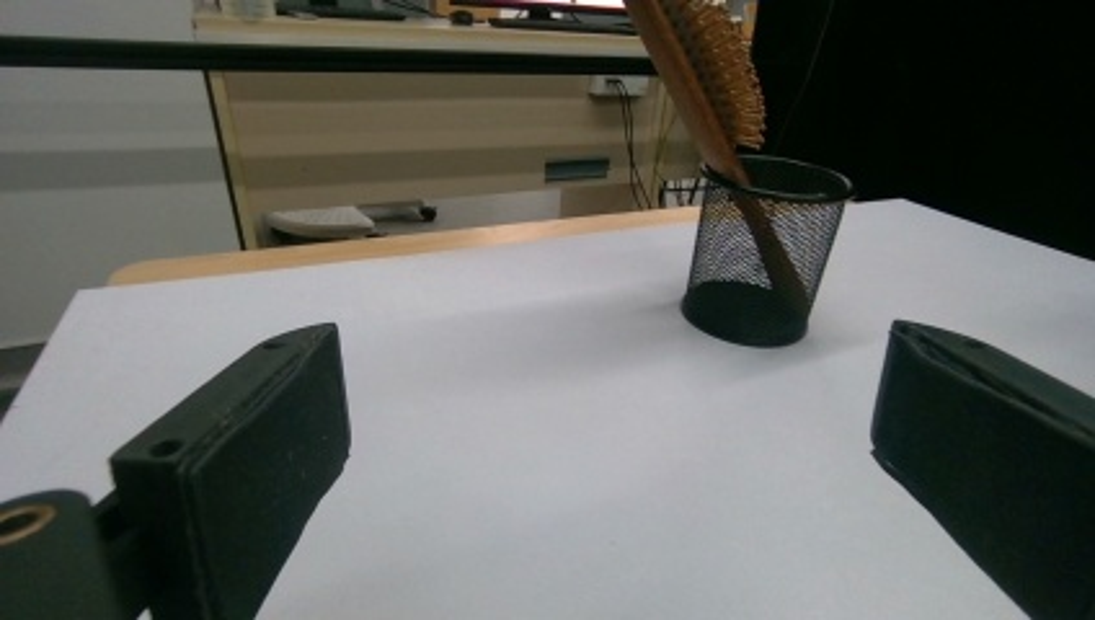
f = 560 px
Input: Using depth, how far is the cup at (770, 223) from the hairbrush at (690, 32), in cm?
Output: Looks like 10.9 cm.
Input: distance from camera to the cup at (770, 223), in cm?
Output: Roughly 31.0 cm.
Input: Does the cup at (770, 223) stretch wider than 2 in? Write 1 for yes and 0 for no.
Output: 1
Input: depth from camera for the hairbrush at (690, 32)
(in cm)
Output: Its depth is about 27.9 cm.
